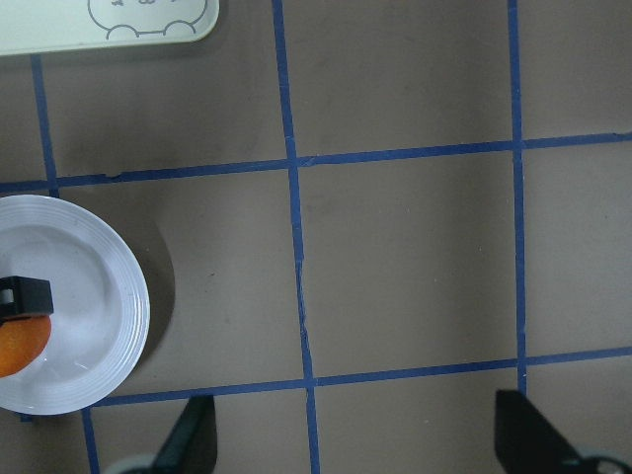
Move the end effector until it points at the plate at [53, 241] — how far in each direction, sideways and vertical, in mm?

276 to the left and 20 up

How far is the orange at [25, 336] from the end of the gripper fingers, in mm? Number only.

366

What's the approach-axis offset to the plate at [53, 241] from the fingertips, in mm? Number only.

300

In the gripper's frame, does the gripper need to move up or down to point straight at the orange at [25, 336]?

down

